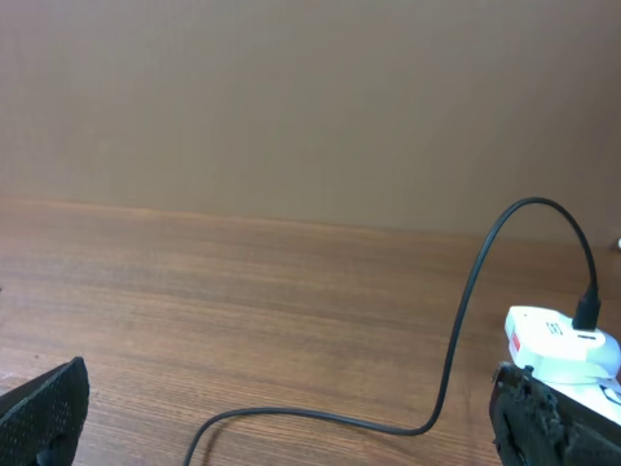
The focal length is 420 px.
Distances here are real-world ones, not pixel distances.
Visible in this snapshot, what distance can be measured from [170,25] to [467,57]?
15.26 inches

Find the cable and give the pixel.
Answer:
[456, 330]

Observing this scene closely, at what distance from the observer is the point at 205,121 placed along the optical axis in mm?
606

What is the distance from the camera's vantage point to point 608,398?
30.9 cm

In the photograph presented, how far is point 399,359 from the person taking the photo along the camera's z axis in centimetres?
37.7

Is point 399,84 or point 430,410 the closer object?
point 430,410

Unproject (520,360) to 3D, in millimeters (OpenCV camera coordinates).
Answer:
(162, 98, 330)

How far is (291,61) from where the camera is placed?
55.0cm

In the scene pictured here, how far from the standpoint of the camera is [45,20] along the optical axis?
578 mm

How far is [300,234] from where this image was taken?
1.975 ft

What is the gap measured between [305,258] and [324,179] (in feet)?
0.442

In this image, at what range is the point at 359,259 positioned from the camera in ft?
1.775

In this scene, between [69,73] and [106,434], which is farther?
[69,73]

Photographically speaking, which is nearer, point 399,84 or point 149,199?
point 399,84

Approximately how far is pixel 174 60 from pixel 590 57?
521 millimetres

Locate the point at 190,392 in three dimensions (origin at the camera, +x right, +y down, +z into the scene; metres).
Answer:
(-0.096, 0.128, 0.332)

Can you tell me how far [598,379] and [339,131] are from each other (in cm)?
40.1

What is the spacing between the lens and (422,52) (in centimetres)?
52.0
